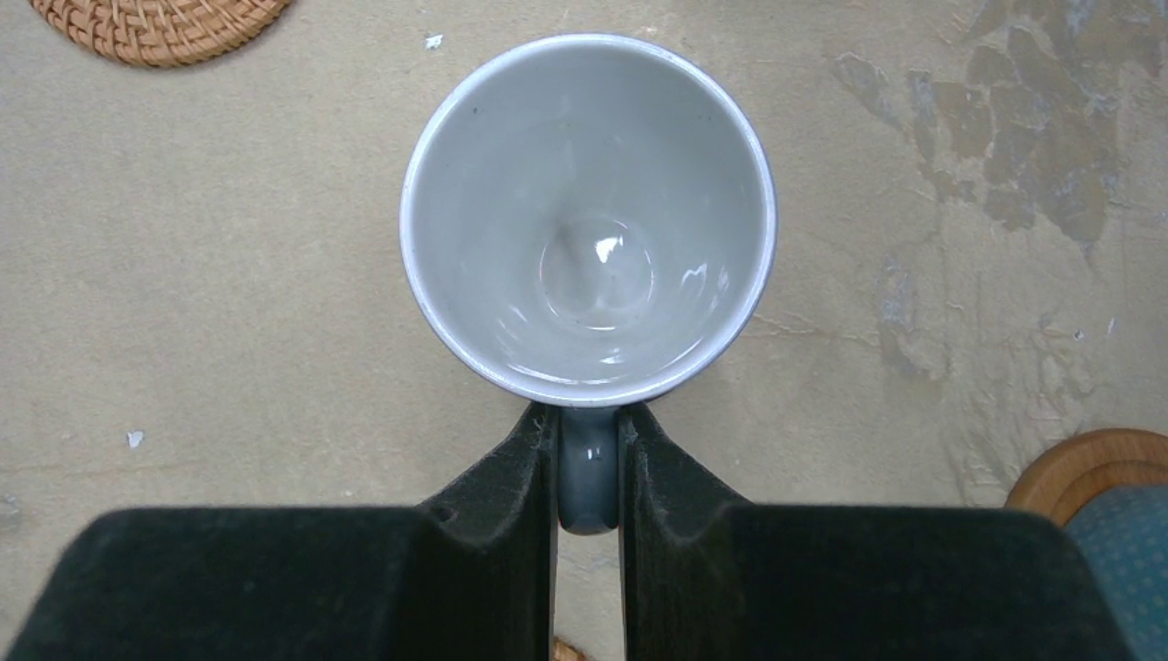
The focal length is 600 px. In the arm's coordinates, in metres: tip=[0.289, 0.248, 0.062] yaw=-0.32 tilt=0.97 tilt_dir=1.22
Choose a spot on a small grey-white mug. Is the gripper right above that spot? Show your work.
Small grey-white mug: pixel (590, 205)
Where the gripper would land: (588, 401)
Gap right in the image ≈ 0.000 m
Gap up in the image ≈ 0.050 m
Image right, in the arm's axes = (cos(yaw), sin(yaw)) = (cos(-0.32), sin(-0.32)) = (0.949, -0.315)
Image up, in the arm's axes = (-sin(yaw), cos(yaw)) = (0.315, 0.949)
Move = gap right * image right + gap up * image up = 0.000 * (0.949, -0.315) + 0.050 * (0.315, 0.949) = (0.016, 0.047) m
Target = tip + move = (0.289, 0.248) + (0.016, 0.047) = (0.305, 0.295) m
Distance to move = sqrt(0.016^2 + 0.047^2) = 0.050 m
Lined up (within 0.02 m)? 0.050 >= 0.02, so no
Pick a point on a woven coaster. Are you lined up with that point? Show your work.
Woven coaster: pixel (148, 33)
Where the gripper would land: (588, 401)
Gap right in the image ≈ -0.142 m
Gap up in the image ≈ 0.118 m
Image right, in the arm's axes = (cos(yaw), sin(yaw)) = (cos(-0.32), sin(-0.32)) = (0.949, -0.315)
Image up, in the arm's axes = (-sin(yaw), cos(yaw)) = (0.315, 0.949)
Move = gap right * image right + gap up * image up = -0.142 * (0.949, -0.315) + 0.118 * (0.315, 0.949) = (-0.098, 0.157) m
Target = tip + move = (0.289, 0.248) + (-0.098, 0.157) = (0.191, 0.405) m
Distance to move = sqrt((-0.098)^2 + 0.157^2) = 0.185 m
Lined up (within 0.02 m)? 0.185 >= 0.02, so no
